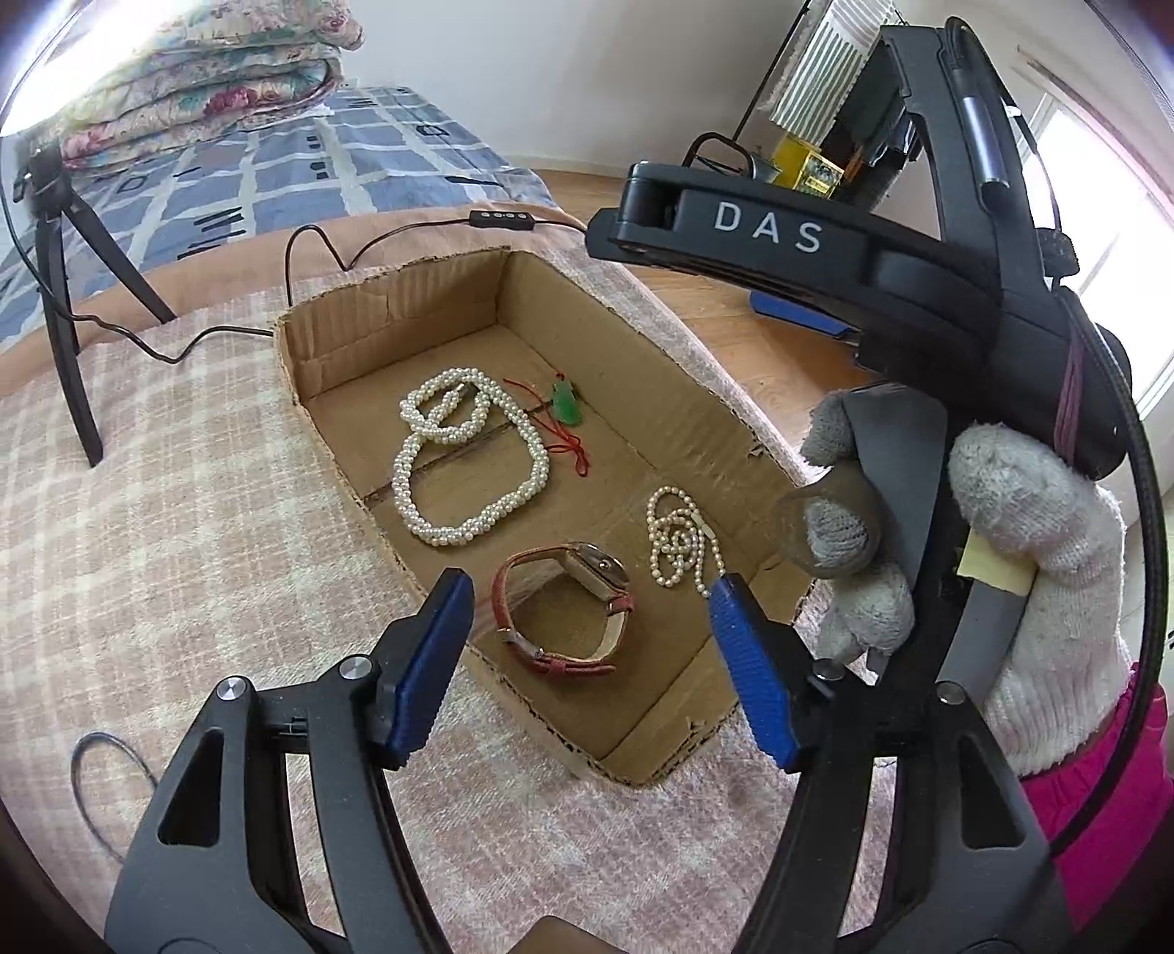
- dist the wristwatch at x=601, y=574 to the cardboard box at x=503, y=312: 19.9 cm
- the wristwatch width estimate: 5.9 cm
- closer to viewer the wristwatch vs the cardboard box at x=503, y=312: the wristwatch
